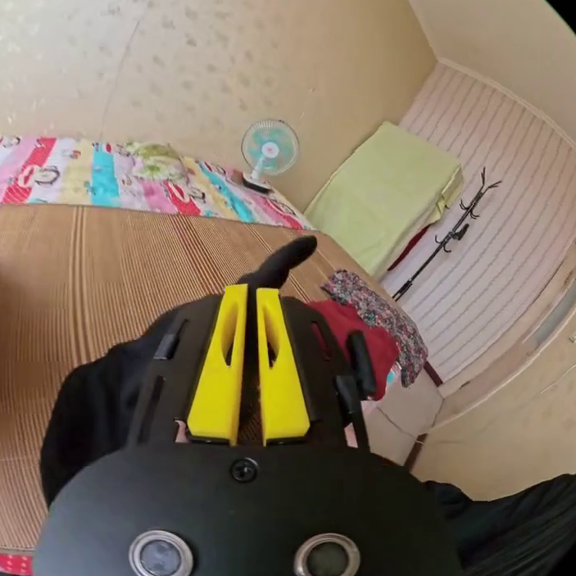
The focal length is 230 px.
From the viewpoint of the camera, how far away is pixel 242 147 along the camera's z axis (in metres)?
1.327

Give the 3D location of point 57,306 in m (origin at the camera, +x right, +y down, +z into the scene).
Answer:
(-0.449, 0.036, 0.306)

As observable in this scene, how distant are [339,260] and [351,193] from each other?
1209mm

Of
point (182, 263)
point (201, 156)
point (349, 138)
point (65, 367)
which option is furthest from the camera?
point (349, 138)

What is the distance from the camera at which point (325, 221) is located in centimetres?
222.8

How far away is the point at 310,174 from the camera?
1.993 m

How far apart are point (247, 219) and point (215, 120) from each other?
2.738 feet

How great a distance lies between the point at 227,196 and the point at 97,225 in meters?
0.739

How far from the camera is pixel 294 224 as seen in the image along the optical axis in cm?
130.4

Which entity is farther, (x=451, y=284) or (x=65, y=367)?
(x=451, y=284)

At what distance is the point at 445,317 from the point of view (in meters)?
2.099

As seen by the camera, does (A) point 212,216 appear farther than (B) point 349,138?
No

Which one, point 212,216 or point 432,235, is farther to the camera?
point 432,235

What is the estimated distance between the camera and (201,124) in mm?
1183

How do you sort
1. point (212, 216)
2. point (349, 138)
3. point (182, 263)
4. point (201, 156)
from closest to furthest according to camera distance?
point (182, 263), point (212, 216), point (201, 156), point (349, 138)

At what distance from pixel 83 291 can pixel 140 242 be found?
0.248 m

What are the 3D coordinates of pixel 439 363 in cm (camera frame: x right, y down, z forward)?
(167.1, 79.3, 216.1)

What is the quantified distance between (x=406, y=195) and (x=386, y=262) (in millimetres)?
635

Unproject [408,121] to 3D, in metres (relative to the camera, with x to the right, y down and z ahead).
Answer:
(1.423, -1.848, 2.036)

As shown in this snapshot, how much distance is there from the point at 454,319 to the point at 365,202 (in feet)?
4.832

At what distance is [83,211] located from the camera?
0.500 metres

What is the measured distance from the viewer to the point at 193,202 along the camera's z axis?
2.992ft

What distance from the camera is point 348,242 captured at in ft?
6.984
